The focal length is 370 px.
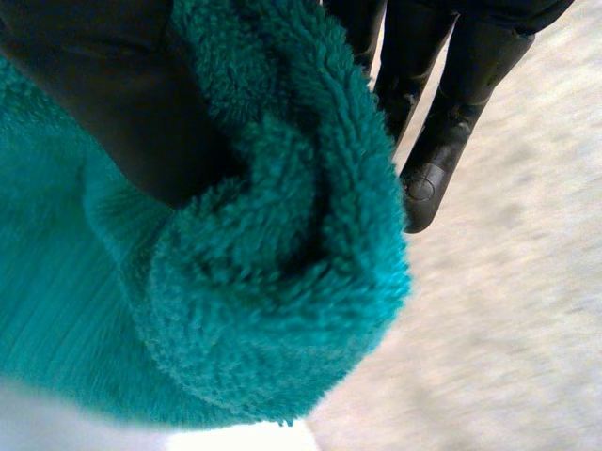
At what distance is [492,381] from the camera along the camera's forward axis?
444 millimetres

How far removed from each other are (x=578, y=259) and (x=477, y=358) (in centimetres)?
17.4

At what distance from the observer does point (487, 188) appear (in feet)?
1.67

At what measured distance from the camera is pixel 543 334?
1.449 ft

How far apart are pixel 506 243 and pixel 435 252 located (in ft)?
0.29

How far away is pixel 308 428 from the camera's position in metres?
0.49

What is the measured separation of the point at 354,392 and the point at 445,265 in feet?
0.68

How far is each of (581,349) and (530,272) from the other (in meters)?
0.10

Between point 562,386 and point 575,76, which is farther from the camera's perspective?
point 575,76

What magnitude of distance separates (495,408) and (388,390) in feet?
0.41

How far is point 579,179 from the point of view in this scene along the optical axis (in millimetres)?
476

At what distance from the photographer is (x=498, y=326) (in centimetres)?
45.9

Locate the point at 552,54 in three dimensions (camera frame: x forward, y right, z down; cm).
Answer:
(53.1, 36.9, -24.3)

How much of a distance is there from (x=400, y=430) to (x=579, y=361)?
0.23 metres

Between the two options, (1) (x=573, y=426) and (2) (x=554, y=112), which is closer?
(1) (x=573, y=426)

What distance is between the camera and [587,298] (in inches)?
17.27

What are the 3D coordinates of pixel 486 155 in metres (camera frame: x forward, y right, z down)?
(0.521, 0.267, -0.095)

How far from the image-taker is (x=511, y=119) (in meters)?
0.52

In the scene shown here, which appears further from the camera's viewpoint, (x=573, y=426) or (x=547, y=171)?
(x=547, y=171)

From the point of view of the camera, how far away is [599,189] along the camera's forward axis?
466mm

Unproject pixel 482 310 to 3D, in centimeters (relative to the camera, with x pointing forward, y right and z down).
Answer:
(46.9, 23.5, 11.2)
